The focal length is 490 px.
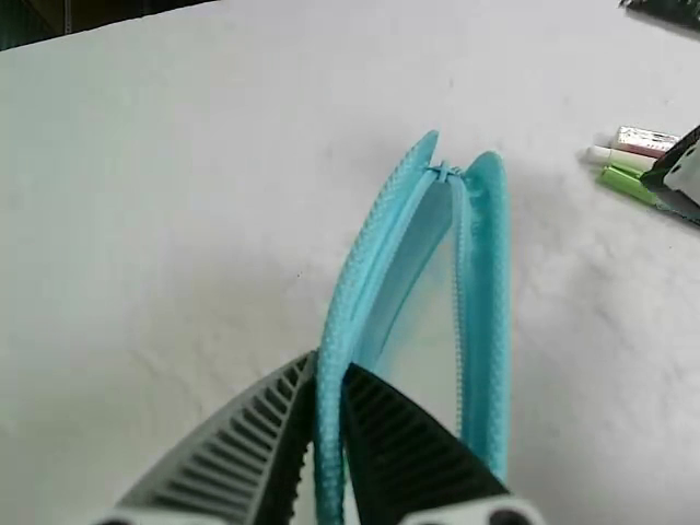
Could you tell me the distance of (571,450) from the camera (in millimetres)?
290

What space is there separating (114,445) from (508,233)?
0.961 ft

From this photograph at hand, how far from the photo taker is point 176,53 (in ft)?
1.418

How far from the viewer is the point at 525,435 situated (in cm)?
29.4

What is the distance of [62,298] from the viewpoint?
35.3 centimetres

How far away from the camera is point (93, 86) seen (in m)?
0.425

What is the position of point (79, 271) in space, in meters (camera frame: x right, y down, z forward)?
(-0.196, 0.006, 0.359)

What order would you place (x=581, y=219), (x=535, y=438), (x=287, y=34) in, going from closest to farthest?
(x=535, y=438) → (x=581, y=219) → (x=287, y=34)

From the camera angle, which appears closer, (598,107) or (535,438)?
(535,438)

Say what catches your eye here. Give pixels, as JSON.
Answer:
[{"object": "pouch", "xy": [377, 264]}]

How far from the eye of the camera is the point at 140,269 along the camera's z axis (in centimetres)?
35.6

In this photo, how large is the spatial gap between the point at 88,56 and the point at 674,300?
1.644ft

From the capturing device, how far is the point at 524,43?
406 mm

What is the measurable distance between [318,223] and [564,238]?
0.171 metres

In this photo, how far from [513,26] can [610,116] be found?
113 millimetres

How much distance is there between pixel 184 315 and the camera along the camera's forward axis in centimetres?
34.0

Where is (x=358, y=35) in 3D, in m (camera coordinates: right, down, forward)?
(0.007, -0.195, 0.423)
